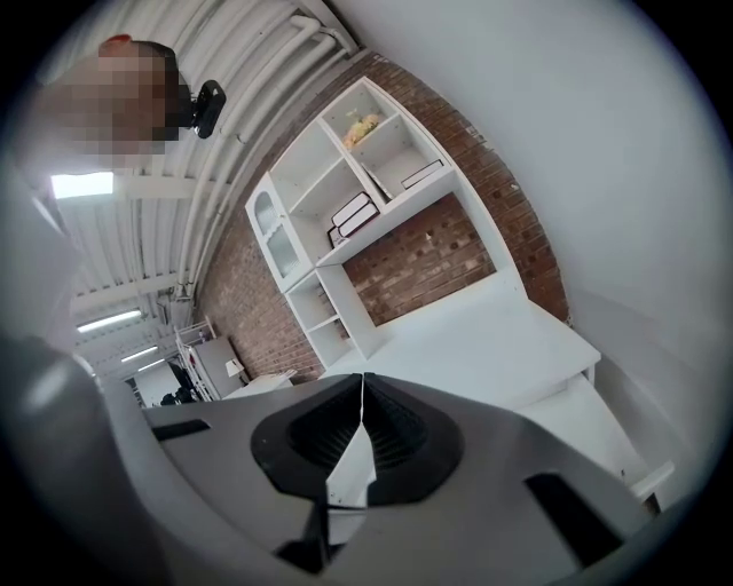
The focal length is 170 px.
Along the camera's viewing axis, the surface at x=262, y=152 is 1.2 metres out.
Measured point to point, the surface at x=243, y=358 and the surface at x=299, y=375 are 1.3 metres apart.
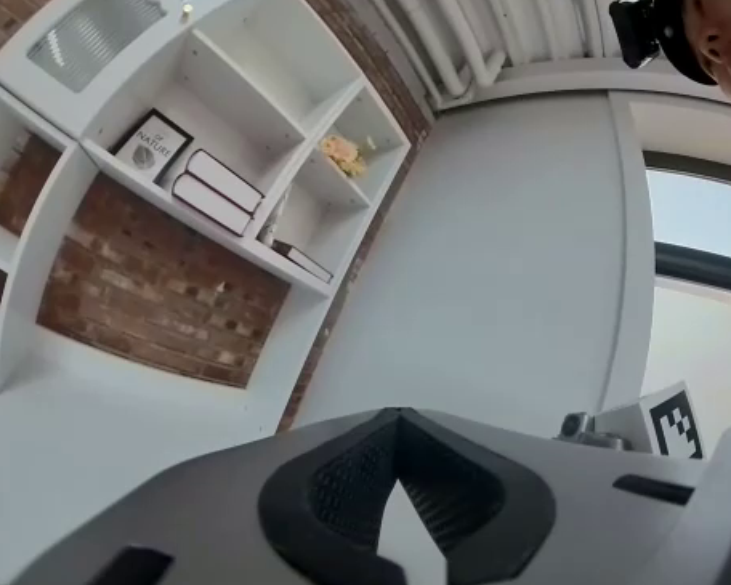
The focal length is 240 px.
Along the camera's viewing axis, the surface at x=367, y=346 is 1.0 metres out.
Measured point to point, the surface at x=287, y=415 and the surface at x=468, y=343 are 0.9 metres apart.
